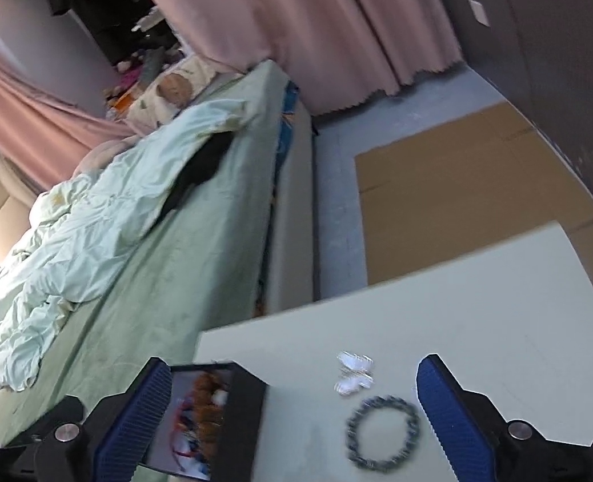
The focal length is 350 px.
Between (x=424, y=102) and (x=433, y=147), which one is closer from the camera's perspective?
(x=433, y=147)

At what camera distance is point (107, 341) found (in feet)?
1.912

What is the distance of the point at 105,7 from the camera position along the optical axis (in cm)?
159.6

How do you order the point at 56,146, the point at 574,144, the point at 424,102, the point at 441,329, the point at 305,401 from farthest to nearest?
the point at 56,146, the point at 424,102, the point at 574,144, the point at 305,401, the point at 441,329

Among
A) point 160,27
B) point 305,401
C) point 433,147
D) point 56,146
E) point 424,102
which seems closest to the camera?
point 305,401

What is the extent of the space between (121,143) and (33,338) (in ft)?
3.881

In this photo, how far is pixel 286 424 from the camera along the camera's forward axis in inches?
11.85

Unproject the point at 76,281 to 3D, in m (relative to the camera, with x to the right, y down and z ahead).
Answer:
(-0.558, 0.092, 0.761)

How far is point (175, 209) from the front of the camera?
31.26 inches

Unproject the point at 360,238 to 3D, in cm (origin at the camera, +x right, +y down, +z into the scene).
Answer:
(19.9, -1.0, 109.0)

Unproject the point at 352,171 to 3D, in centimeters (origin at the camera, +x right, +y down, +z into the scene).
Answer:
(22.0, -27.6, 135.4)

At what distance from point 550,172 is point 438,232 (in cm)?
41.2

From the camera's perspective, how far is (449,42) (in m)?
1.323

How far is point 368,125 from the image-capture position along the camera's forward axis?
152.7 cm

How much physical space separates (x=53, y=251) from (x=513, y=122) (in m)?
1.724

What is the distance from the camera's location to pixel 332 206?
1271 mm

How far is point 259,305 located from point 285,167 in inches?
20.54

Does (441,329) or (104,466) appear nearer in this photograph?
(104,466)

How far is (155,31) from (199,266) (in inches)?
110.52

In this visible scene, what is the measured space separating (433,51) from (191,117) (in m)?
1.160

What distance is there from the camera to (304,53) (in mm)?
1430

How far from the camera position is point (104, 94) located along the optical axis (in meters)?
2.071

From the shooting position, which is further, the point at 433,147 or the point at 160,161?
the point at 433,147
